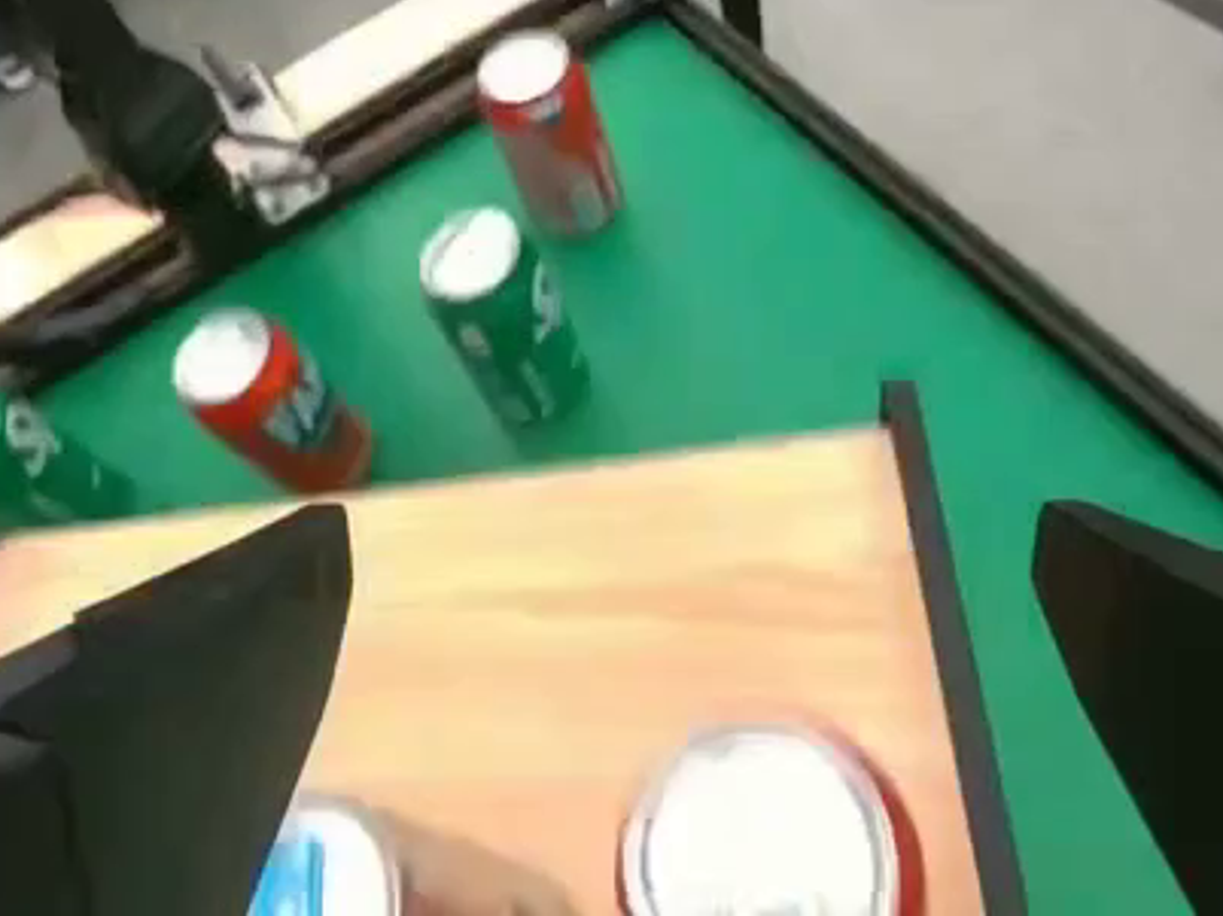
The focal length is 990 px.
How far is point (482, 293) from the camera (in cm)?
48.4
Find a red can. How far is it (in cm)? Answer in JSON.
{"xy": [759, 826], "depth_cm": 20.0}
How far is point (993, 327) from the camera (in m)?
0.55
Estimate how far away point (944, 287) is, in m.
0.57
